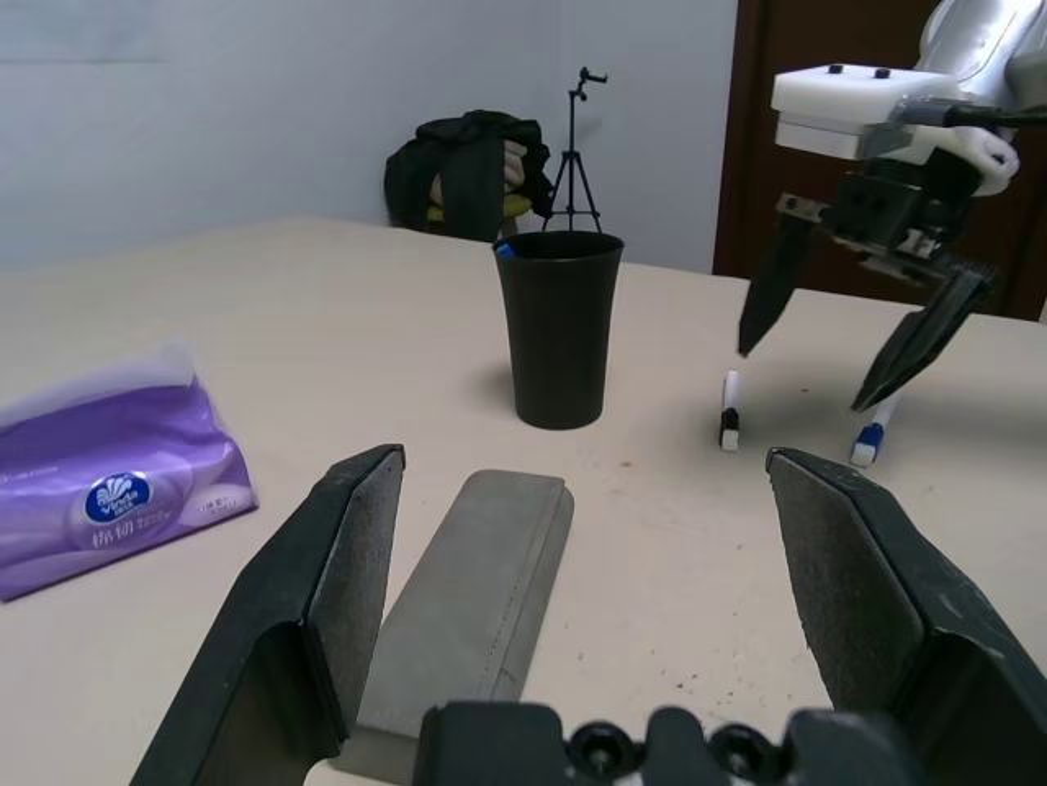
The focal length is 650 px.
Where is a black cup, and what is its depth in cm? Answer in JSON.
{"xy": [558, 277], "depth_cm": 36.6}
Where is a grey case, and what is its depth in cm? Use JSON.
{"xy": [463, 623], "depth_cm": 24.0}
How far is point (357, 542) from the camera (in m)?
0.098
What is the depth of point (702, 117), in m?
2.092
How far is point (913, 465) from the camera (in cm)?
36.8
